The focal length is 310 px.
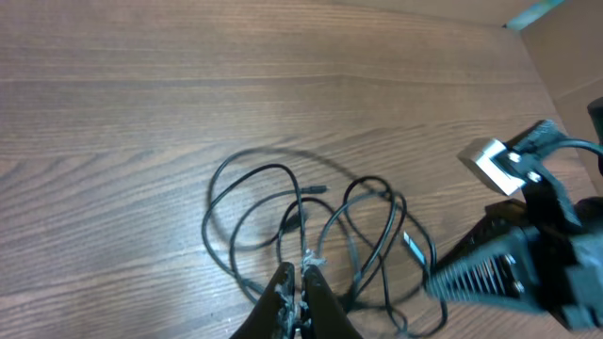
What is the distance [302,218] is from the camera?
15.54 inches

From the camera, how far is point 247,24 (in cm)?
46.7

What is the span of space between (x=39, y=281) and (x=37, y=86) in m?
0.202

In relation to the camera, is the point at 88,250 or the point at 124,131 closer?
the point at 88,250

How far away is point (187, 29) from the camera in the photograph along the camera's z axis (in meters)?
0.421

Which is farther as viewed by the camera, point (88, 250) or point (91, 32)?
point (91, 32)

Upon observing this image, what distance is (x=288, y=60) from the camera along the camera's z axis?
477mm

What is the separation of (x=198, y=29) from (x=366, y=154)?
1.009 ft

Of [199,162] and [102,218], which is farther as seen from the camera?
[199,162]

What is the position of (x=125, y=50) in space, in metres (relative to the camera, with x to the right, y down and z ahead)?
(-0.219, -0.149, 0.376)

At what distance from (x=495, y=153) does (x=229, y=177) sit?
28.1cm

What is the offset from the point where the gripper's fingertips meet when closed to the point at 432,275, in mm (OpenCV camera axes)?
(107, 52, 152)

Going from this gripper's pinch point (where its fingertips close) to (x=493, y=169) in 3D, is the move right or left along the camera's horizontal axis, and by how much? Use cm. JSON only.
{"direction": "right", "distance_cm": 14.1}

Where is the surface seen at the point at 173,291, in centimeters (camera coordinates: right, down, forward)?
(-13.4, 12.6, 31.7)

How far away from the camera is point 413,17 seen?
0.657 metres

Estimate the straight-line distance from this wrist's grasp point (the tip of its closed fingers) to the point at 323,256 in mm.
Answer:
314

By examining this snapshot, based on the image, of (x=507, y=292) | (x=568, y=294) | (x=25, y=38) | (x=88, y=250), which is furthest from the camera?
(x=25, y=38)

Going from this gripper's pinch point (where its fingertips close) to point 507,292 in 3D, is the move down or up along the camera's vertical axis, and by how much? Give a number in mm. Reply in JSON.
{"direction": "down", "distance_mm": 57}

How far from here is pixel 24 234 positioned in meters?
0.282

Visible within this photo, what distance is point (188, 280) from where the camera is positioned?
1.068 feet

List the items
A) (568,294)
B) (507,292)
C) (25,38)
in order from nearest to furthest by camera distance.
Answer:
(568,294)
(507,292)
(25,38)

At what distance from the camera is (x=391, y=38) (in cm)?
60.1

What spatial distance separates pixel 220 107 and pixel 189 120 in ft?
0.143

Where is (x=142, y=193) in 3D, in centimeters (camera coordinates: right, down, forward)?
(-17.5, 2.5, 33.3)

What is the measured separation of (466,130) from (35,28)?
68.8cm

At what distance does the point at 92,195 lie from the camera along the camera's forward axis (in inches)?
12.35

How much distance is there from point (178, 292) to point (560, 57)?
983 millimetres
